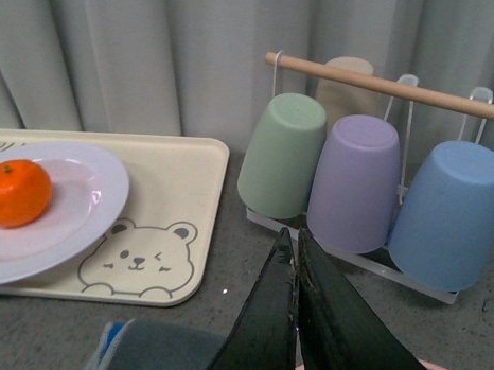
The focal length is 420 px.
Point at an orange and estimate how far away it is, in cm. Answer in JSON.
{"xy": [13, 191], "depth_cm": 43.9}
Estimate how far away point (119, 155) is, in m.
0.588
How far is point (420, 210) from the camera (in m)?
0.322
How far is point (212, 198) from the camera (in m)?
0.510
